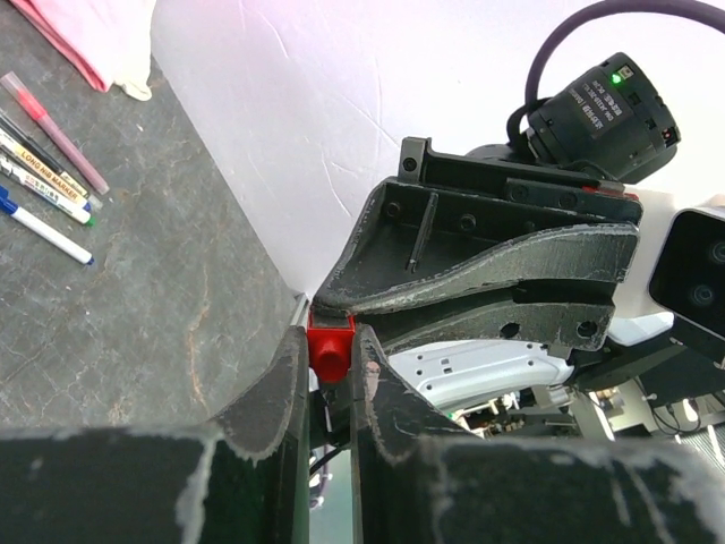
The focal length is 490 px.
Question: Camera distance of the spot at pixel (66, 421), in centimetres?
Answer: 32.1 centimetres

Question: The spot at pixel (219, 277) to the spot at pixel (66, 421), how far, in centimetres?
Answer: 29.3 centimetres

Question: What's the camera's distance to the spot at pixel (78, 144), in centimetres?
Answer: 44.7 centimetres

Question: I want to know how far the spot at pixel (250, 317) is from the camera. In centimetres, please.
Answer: 63.0 centimetres

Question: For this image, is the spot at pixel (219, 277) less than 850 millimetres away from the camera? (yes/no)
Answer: yes

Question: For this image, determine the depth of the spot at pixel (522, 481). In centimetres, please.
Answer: 3.2 centimetres

